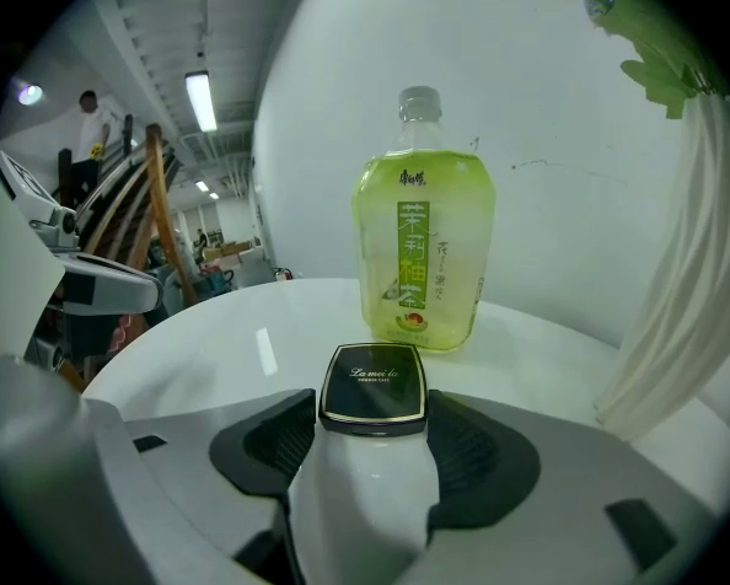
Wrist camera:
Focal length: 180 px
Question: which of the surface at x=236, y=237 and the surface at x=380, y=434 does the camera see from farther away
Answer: the surface at x=236, y=237

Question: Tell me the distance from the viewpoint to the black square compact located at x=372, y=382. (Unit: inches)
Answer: around 4.5 in

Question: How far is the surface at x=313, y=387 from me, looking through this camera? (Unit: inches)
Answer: around 5.3 in

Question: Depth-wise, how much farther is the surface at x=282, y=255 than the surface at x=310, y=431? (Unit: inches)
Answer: around 68.9 in

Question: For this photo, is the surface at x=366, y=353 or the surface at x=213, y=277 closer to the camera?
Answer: the surface at x=366, y=353

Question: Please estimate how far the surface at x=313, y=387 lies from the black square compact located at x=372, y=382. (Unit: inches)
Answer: around 2.1 in

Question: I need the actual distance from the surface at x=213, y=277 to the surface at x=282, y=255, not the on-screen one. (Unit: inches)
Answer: around 49.5 in

